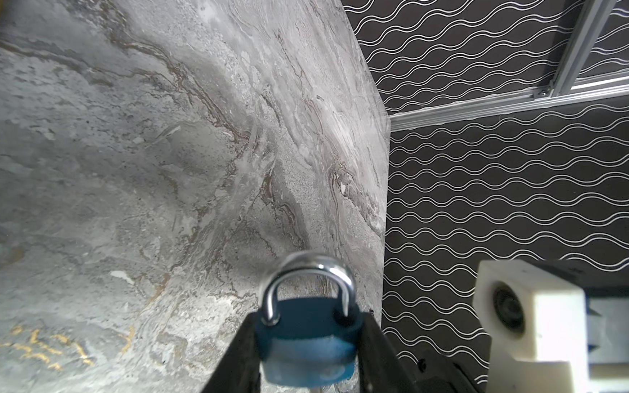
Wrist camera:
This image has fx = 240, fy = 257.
Q: How much farther off is the spot at pixel (420, 161) than the spot at pixel (231, 132)?
A: ~509 mm
Q: Quick one: depth of the blue padlock at pixel (309, 347)?
A: ~79 mm
Q: how far the spot at pixel (420, 161) from the blue padlock at pixel (309, 347)
A: ~735 mm
Q: Which is closer: the spot at pixel (388, 370), the spot at pixel (297, 150)?
A: The spot at pixel (388, 370)
